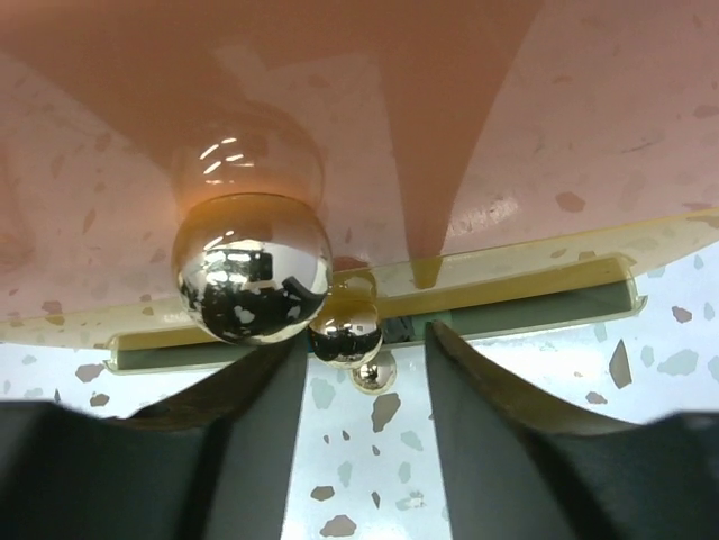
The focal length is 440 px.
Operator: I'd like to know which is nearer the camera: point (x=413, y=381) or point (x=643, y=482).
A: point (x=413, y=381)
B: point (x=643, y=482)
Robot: B
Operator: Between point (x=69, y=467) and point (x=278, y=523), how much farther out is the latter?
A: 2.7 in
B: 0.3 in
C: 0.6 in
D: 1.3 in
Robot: A
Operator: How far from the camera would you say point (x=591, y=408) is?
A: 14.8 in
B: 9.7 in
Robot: B
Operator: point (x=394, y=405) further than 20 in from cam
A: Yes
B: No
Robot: B
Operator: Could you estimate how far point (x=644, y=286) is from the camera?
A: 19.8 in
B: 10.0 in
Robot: B
